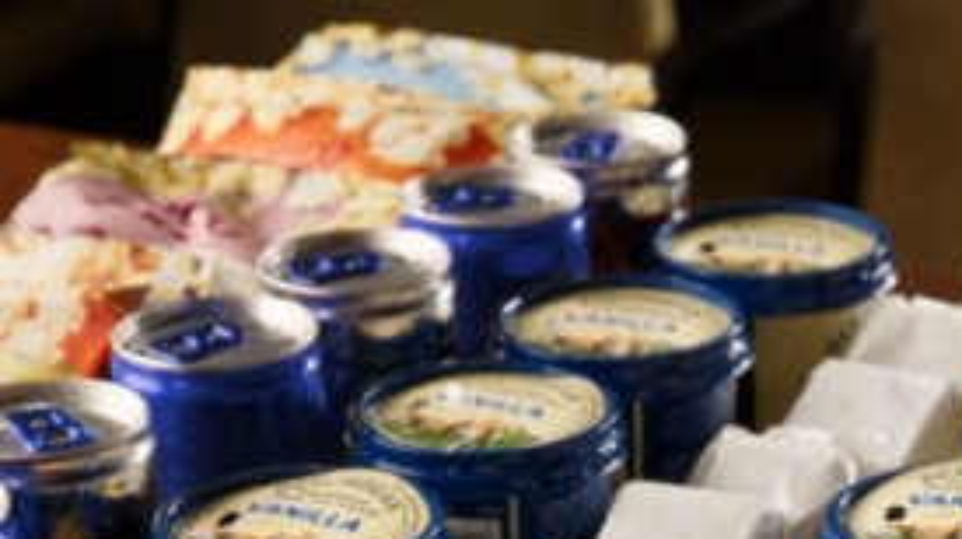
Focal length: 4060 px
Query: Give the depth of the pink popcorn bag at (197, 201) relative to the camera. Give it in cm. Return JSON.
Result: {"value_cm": 111.7}
